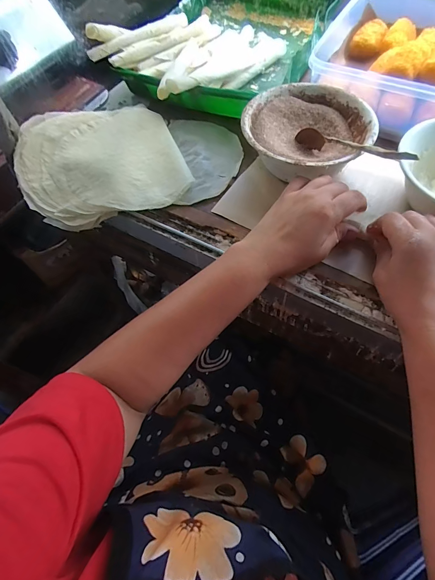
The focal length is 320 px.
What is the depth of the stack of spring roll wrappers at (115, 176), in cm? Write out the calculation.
Edge pixels: (13, 169), (190, 169)
True size ≈ 22.9 cm
Apparent size = 190 − 13 = 177 px
Depth = focal length × true size ÷ apparent size = 320 × 22.9 ÷ 177 = 41.4 cm
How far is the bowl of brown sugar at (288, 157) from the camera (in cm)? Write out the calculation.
Edge pixels: (240, 127), (379, 127)
True size ≈ 17.2 cm
Apparent size = 379 − 240 = 139 px
Depth = focal length × true size ÷ apparent size = 320 × 17.2 ÷ 139 = 39.6 cm
